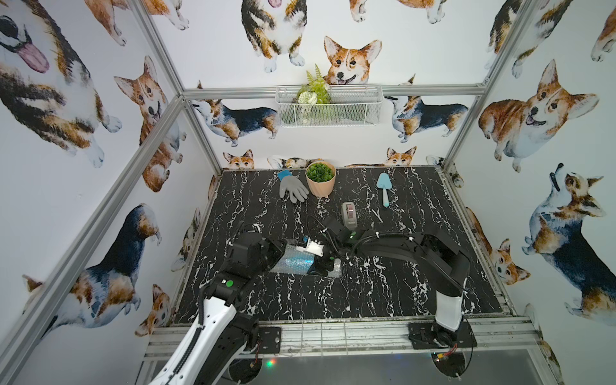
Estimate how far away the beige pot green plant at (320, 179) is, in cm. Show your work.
Opposite edges: (306, 179), (335, 179)
Physical size ≈ 12.4 cm
Apparent size = 335 − 306 = 29 px
Focal length ≈ 240 px
Distance from the camera = focal length × physical size / apparent size = 240 × 12.4 / 29 = 102.6 cm
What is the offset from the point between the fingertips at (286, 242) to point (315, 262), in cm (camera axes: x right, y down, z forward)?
9.6, 6.3, -1.3
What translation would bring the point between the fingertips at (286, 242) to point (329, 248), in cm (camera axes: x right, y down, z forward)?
13.9, 1.5, -1.5
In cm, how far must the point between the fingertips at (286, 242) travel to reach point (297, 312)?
24.5
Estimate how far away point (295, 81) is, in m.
0.890
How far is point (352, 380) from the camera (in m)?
0.695
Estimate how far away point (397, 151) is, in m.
1.224
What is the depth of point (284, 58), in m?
0.872
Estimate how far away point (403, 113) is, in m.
1.061
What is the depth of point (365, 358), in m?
0.727
